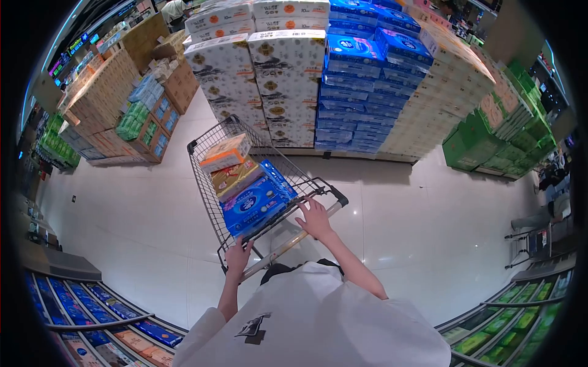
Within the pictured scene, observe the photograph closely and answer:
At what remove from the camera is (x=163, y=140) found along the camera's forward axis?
174.8cm

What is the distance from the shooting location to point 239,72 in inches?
32.59

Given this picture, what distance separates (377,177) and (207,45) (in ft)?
5.678

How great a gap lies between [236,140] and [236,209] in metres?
0.401

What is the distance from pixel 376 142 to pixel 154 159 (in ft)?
7.529

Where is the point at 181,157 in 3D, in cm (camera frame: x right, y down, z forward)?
(-135.2, -34.8, 185.8)

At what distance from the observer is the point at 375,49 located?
0.706 metres

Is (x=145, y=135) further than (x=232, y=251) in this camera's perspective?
Yes

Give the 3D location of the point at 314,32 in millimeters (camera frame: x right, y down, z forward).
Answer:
(73, -691, 629)

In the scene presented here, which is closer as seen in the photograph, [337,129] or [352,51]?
[352,51]

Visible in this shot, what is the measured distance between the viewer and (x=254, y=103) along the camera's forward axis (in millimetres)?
1092

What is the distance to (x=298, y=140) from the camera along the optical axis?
1517 millimetres

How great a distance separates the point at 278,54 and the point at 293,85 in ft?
0.769

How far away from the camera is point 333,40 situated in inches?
27.67

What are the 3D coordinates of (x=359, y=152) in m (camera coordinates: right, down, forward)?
(0.507, -0.288, 1.502)

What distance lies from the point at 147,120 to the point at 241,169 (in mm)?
1555

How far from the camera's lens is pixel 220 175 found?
98.5cm

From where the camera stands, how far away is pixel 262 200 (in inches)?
31.21

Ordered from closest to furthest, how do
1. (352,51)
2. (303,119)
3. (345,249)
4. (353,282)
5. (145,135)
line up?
(353,282) < (345,249) < (352,51) < (303,119) < (145,135)

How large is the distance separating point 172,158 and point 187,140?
0.904 ft

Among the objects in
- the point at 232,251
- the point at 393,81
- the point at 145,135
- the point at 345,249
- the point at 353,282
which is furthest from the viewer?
the point at 145,135

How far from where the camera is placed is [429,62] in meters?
0.609
